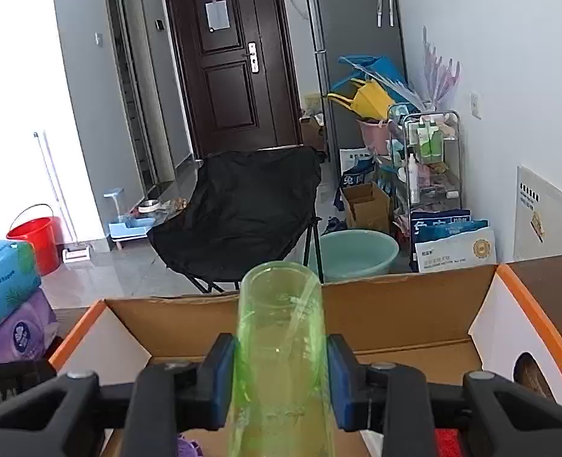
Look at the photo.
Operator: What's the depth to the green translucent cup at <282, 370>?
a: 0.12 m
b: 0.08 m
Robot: a
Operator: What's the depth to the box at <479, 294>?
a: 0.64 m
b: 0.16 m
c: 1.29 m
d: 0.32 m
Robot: d
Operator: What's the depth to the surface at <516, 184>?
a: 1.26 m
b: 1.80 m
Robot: a
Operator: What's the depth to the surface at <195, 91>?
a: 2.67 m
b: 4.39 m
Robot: b
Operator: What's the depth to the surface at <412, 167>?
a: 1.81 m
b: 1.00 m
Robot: a
